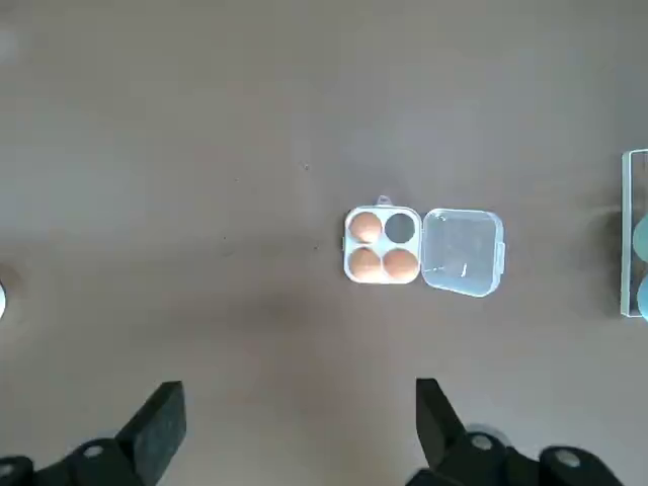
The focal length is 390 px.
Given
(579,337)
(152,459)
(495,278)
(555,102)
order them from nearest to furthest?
(152,459) < (495,278) < (555,102) < (579,337)

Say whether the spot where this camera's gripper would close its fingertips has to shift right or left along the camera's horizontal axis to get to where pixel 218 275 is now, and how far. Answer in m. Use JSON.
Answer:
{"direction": "left", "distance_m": 0.148}

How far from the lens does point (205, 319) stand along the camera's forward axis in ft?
1.903

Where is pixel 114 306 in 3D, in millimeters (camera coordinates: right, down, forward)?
(-316, 92, 585)

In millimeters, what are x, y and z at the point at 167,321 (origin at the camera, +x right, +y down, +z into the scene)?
(-235, 115, 583)

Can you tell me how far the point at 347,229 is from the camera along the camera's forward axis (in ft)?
1.731

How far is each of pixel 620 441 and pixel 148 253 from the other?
0.744 meters

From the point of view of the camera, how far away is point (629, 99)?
20.31 inches

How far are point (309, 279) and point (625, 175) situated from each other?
455mm

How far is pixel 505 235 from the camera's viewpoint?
1.790 ft

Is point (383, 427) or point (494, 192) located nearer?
point (494, 192)

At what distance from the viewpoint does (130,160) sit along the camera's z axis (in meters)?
0.560

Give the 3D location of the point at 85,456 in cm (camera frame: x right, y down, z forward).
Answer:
(-5.9, 5.2, 9.5)

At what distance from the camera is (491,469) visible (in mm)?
87

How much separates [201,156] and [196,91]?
3.51 inches

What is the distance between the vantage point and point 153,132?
55.3cm

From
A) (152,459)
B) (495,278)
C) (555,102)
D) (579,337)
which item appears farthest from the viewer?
(579,337)

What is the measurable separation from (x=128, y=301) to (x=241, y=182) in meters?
0.248

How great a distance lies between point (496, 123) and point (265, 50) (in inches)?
12.96

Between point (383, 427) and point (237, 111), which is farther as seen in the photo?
point (383, 427)

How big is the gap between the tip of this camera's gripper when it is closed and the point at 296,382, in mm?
454

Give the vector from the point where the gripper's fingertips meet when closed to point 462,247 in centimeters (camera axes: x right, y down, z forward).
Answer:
(18.1, -5.1, 33.9)

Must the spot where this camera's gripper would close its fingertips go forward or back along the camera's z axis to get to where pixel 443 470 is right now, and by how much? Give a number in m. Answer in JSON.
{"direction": "back", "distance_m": 0.067}

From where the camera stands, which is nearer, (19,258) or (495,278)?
(495,278)

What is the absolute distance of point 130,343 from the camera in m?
0.590

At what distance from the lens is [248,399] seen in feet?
1.930

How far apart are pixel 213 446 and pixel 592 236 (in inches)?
24.95
